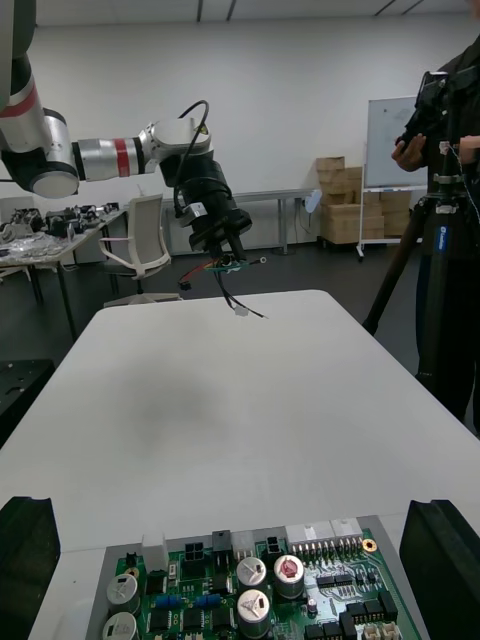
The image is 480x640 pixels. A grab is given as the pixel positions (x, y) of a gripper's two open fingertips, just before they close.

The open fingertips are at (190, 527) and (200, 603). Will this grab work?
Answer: Yes

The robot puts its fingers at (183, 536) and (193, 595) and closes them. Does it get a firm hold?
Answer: Yes

